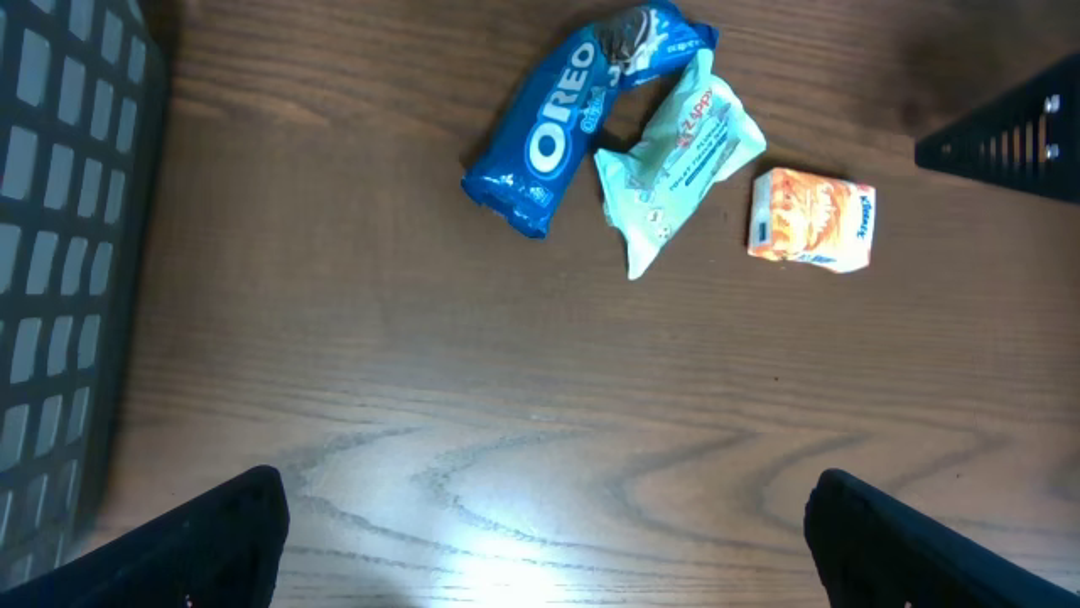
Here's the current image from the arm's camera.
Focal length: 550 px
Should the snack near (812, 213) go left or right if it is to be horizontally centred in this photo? left
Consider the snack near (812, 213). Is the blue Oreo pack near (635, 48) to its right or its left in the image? left
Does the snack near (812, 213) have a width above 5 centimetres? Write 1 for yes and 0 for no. 1
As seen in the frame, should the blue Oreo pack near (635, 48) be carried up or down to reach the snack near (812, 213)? down
